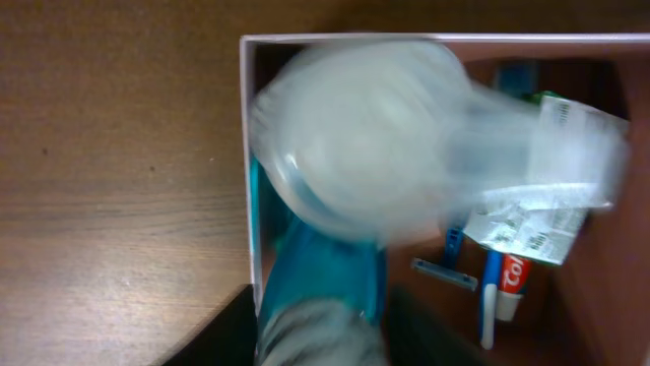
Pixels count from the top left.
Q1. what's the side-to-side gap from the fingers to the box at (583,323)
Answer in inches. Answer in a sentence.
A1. In the left-right direction, the box at (583,323) is displaced from the claw by 6.5 inches to the right.

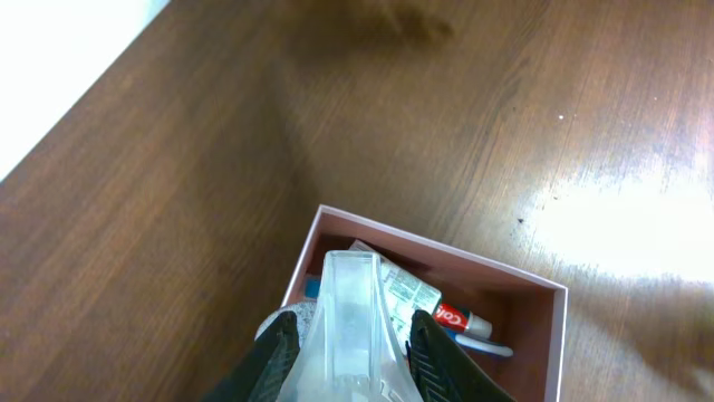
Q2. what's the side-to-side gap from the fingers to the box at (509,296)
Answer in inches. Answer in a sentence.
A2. In the left-right direction, the box at (509,296) is displaced from the claw by 5.4 inches to the right.

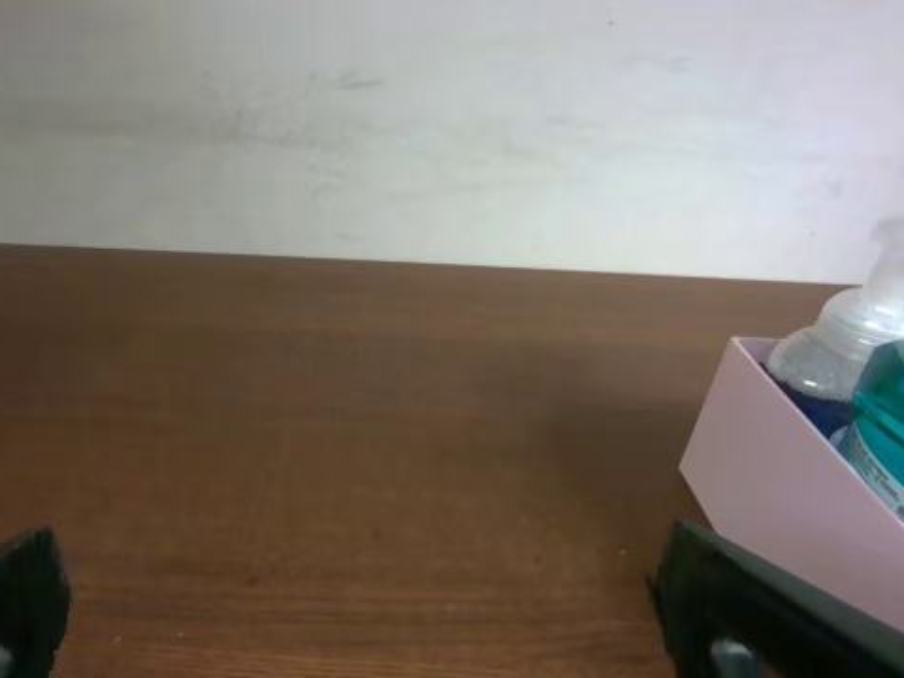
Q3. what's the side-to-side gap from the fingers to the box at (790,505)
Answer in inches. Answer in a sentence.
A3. In the left-right direction, the box at (790,505) is displaced from the claw by 7.4 inches to the right.

